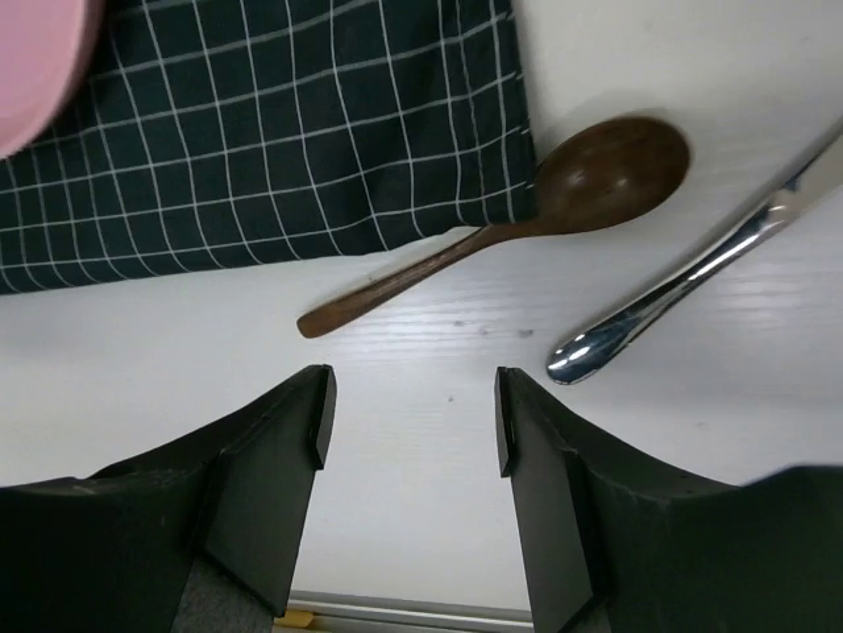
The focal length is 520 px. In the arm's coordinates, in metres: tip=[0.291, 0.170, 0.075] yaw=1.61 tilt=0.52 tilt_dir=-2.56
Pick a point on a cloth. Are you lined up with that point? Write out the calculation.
Cloth: pixel (235, 132)
Spot straight below the gripper: (463, 298)
Gap right in the image ≈ -0.080 m
Gap up in the image ≈ 0.062 m
Image right, in the arm's axes = (cos(yaw), sin(yaw)) = (cos(1.61), sin(1.61)) = (-0.039, 0.999)
Image up, in the arm's axes = (-sin(yaw), cos(yaw)) = (-0.999, -0.039)
Move = gap right × image right + gap up × image up = -0.080 × (-0.039, 0.999) + 0.062 × (-0.999, -0.039) = (-0.059, -0.082) m
Goal = tip + move = (0.291, 0.170) + (-0.059, -0.082) = (0.232, 0.088) m
Length of the move = √((-0.059)² + (-0.082)²) = 0.101 m
Lined up (within 0.02 m)? 0.101 ≥ 0.02, so no
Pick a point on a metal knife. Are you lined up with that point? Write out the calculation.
Metal knife: pixel (818, 174)
Spot straight below the gripper: (463, 298)
Gap right in the image ≈ 0.108 m
Gap up in the image ≈ 0.053 m
Image right, in the arm's axes = (cos(yaw), sin(yaw)) = (cos(1.61), sin(1.61)) = (-0.039, 0.999)
Image up, in the arm's axes = (-sin(yaw), cos(yaw)) = (-0.999, -0.039)
Move = gap right × image right + gap up × image up = 0.108 × (-0.039, 0.999) + 0.053 × (-0.999, -0.039) = (-0.057, 0.106) m
Goal = tip + move = (0.291, 0.170) + (-0.057, 0.106) = (0.234, 0.276) m
Length of the move = √((-0.057)² + 0.106²) = 0.120 m
Lined up (within 0.02 m)? 0.120 ≥ 0.02, so no
